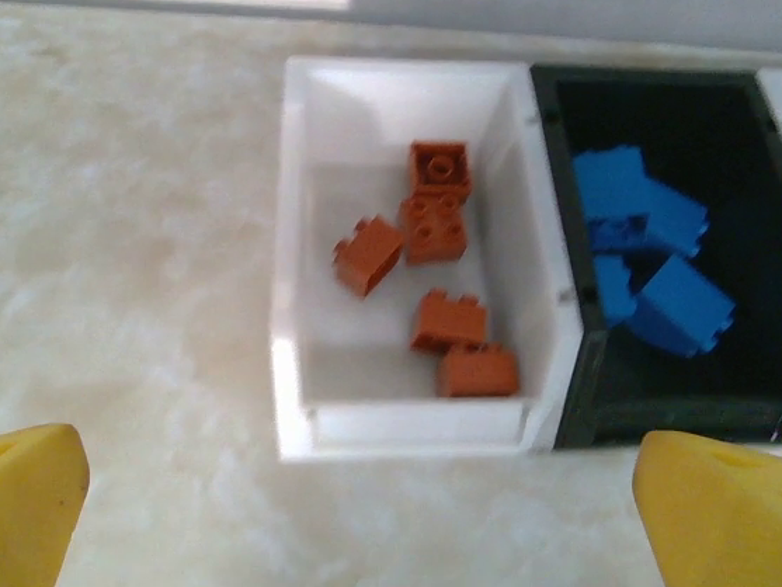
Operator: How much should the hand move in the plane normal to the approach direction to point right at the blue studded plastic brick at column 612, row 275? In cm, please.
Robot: 12.7 cm right, then 5.8 cm down
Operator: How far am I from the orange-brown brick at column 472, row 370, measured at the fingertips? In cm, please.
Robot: 17.0 cm
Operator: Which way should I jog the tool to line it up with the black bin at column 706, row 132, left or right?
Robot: Right
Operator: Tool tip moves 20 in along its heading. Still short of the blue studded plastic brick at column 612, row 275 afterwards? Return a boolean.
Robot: False
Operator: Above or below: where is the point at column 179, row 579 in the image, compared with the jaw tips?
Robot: Below
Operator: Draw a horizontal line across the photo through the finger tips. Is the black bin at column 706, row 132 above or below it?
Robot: Above
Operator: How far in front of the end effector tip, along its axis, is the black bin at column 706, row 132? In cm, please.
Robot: 22.6 cm
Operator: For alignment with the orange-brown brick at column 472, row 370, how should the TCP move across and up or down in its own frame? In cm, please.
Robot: 5.2 cm right, then 8.7 cm down
